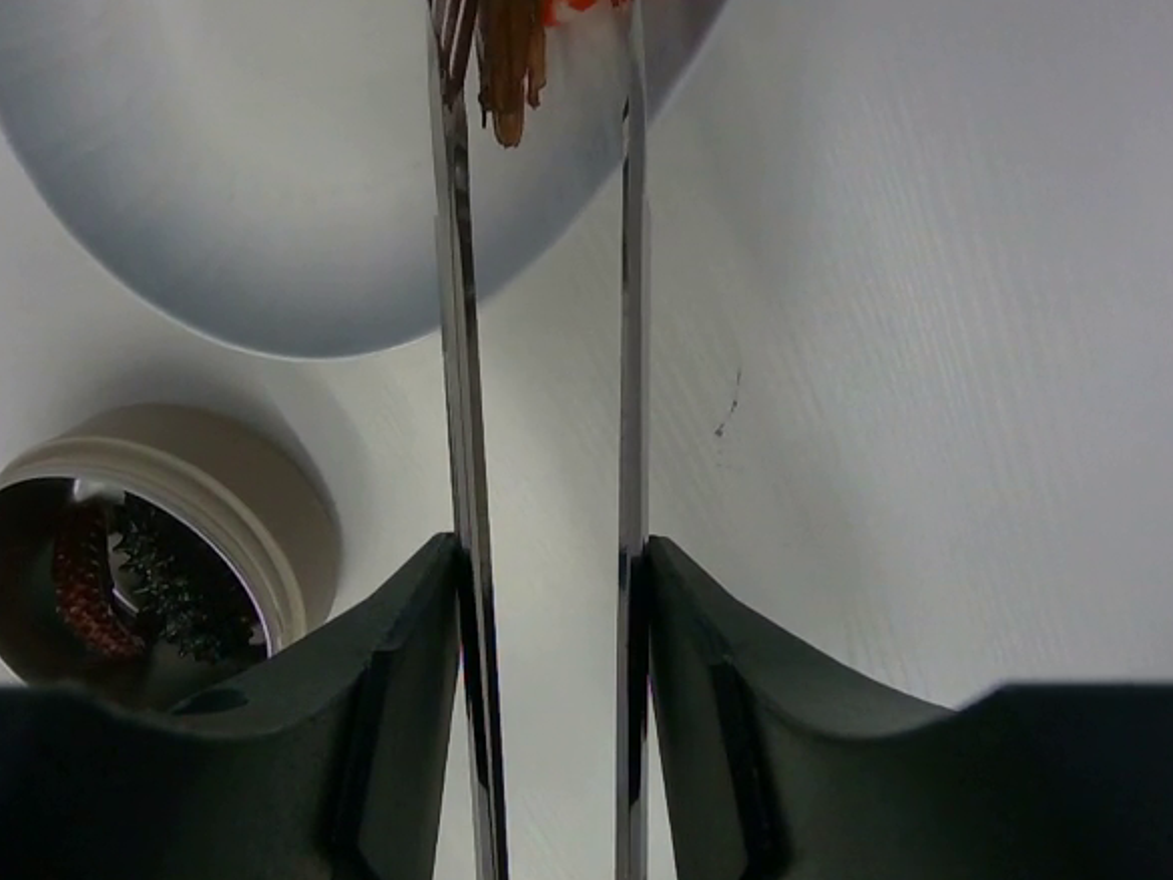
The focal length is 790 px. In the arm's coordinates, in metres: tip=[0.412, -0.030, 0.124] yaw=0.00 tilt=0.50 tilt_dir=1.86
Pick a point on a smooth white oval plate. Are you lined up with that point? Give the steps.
Smooth white oval plate: pixel (215, 117)
Going straight down, the gripper lands at: (607, 374)
Offset right in the picture: about -0.114 m
Offset up in the picture: about 0.078 m
Picture right, in the arm's axes = (cos(yaw), sin(yaw)) = (cos(0.00), sin(0.00)) = (1.000, 0.000)
Picture up, in the arm's axes = (-sin(yaw), cos(yaw)) = (0.000, 1.000)
Move = offset right * picture right + offset up * picture up = -0.114 * (1.000, 0.000) + 0.078 * (0.000, 1.000) = (-0.114, 0.078) m
Target = tip + move = (0.412, -0.030) + (-0.114, 0.078) = (0.298, 0.048) m
Length of the move = sqrt((-0.114)^2 + 0.078^2) = 0.138 m
Lined up (within 0.02 m)? 0.138 >= 0.02, so no
